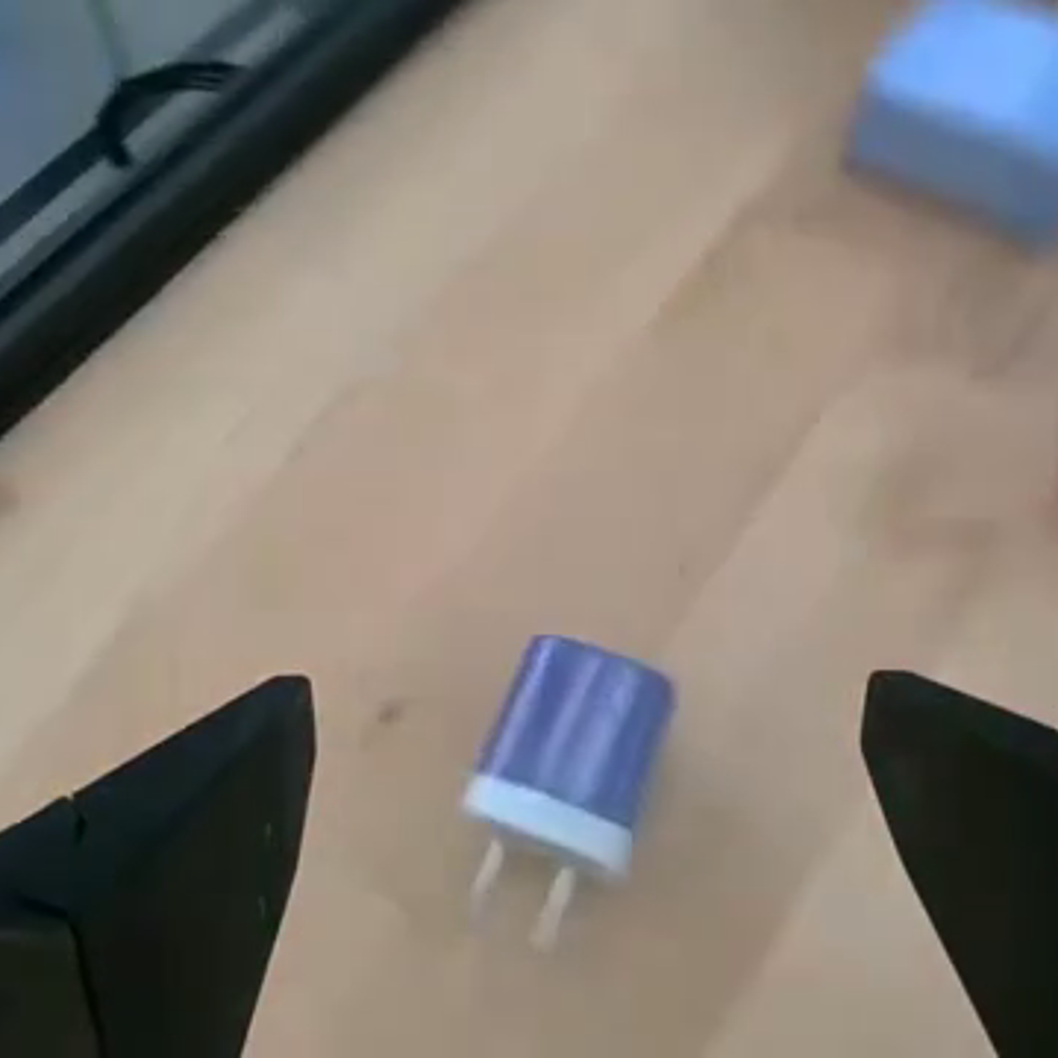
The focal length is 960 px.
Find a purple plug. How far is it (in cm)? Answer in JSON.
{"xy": [574, 756], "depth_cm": 16.0}
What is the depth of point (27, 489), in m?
0.225
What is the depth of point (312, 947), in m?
0.174
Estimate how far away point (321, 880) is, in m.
0.180
